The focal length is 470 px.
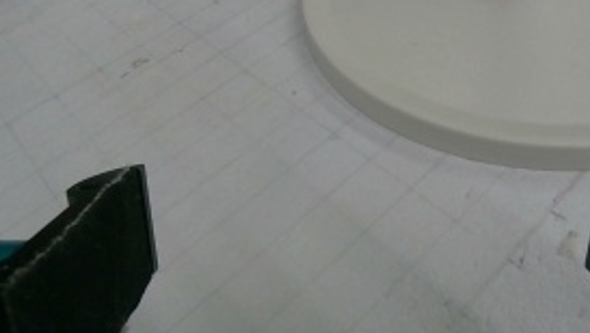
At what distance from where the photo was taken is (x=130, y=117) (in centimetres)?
20.9

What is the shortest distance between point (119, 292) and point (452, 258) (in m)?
0.102

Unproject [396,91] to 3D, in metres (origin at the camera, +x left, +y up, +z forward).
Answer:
(-0.039, 0.028, 0.178)

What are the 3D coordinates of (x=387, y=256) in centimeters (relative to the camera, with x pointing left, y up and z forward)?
(-3.0, -2.9, 14.9)

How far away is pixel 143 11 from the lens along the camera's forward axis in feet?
0.856

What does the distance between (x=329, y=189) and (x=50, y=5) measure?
0.711 ft

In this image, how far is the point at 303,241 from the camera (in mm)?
157

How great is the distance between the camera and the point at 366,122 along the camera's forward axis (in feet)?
0.609

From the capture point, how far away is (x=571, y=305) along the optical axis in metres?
0.130

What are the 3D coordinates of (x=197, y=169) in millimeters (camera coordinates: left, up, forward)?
(37, -1, 184)

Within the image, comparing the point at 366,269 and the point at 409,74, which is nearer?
the point at 366,269

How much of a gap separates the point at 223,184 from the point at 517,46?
0.129 metres

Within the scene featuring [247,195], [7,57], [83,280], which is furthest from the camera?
[7,57]

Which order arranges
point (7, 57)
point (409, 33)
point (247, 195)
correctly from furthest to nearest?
1. point (7, 57)
2. point (409, 33)
3. point (247, 195)

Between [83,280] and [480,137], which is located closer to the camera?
[83,280]

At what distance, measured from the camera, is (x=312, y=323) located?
0.140 metres

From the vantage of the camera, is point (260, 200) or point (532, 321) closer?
point (532, 321)

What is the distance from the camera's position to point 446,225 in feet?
0.499

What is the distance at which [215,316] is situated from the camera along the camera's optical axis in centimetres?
14.6

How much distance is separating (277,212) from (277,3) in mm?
130

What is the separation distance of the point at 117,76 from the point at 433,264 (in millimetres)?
169

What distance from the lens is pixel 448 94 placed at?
0.569ft

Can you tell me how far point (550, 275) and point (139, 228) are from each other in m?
0.117
